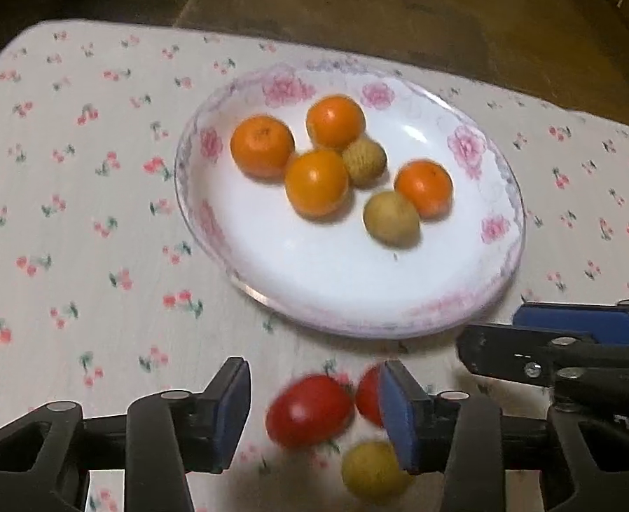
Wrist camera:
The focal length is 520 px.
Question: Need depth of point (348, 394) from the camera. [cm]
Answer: 21.9cm

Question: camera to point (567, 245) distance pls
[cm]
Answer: 30.9cm

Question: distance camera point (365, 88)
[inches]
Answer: 12.7in

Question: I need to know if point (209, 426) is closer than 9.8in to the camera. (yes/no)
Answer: Yes

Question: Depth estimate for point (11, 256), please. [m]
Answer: 0.240m

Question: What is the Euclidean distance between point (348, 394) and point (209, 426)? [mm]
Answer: 123mm

